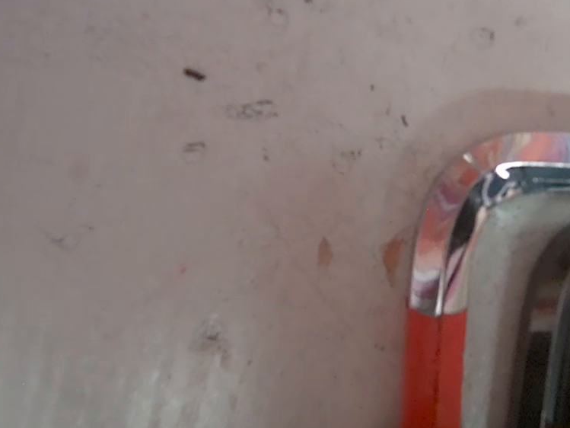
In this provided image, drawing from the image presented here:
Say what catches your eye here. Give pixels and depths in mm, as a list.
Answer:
- red hex key (426, 372): 86 mm

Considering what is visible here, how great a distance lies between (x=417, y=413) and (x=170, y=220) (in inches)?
2.11

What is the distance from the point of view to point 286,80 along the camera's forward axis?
0.091 meters

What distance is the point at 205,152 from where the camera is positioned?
0.095m

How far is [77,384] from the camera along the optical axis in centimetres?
10.4

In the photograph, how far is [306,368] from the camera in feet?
0.322

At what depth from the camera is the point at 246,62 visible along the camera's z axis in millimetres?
91

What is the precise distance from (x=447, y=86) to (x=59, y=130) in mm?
67

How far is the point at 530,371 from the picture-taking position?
0.087m

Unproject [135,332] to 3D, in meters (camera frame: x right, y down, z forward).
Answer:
(-0.025, 0.019, 0.101)

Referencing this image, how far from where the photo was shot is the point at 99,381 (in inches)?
4.08

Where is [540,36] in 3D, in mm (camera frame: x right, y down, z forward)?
(46, -30, 82)

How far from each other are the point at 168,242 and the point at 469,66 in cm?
6.1

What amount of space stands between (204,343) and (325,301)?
2.3 centimetres

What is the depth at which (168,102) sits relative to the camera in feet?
0.309
